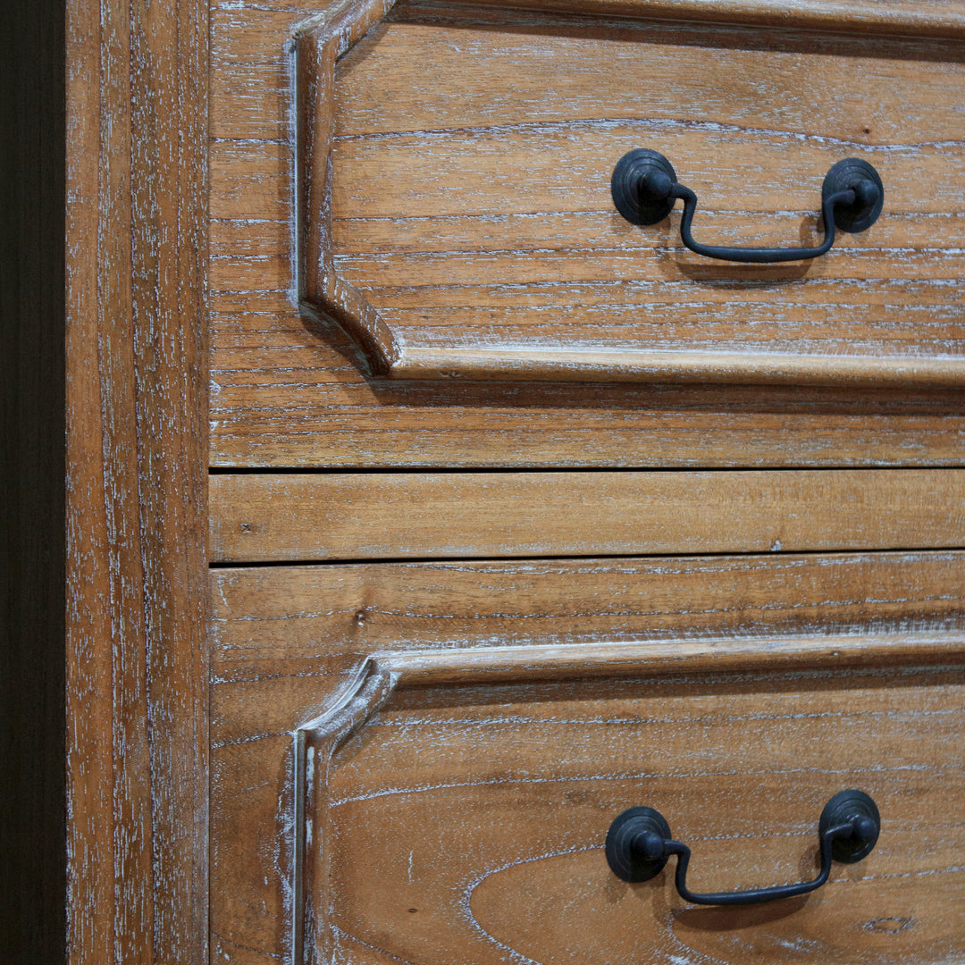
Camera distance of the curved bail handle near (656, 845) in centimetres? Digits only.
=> 56.1
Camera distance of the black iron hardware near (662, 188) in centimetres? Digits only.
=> 56.0
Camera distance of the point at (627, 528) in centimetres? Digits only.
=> 58.0
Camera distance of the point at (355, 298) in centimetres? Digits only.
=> 54.6
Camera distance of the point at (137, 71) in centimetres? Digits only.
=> 53.4
